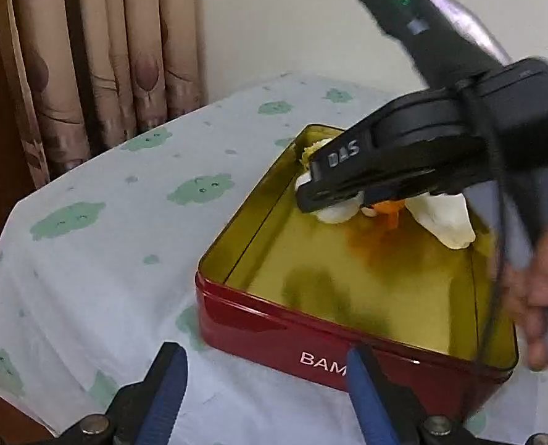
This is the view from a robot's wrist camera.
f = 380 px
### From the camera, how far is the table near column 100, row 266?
10.1 in from the camera.

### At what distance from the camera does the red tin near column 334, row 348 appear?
6.9 in.

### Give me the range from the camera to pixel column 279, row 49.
Close to 28.1 in.

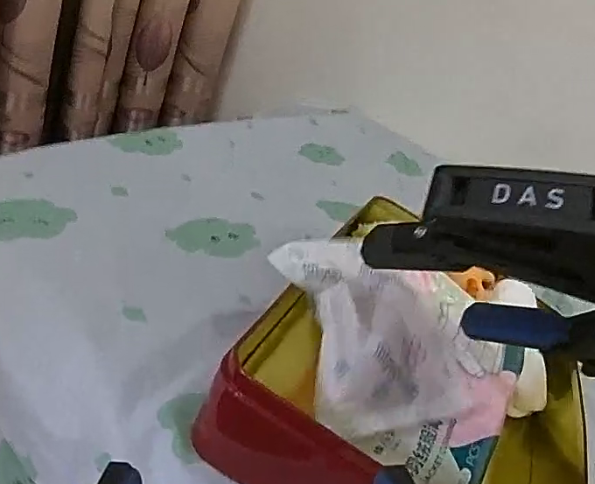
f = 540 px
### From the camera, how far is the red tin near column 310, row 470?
7.3 in from the camera.

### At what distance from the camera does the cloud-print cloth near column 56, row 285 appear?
10.1 in.

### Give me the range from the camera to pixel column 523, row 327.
Close to 9.5 in.

